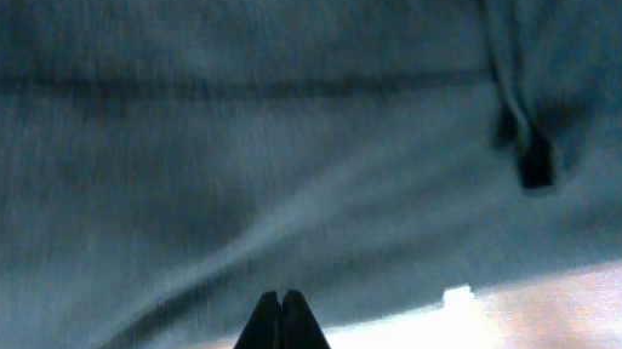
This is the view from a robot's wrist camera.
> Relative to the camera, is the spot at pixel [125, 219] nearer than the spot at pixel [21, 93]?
No
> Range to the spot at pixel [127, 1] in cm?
8 cm
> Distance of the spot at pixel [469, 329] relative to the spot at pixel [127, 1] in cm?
19 cm
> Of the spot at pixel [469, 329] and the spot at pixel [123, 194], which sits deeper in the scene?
The spot at pixel [469, 329]
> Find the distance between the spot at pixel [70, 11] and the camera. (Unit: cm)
8 cm
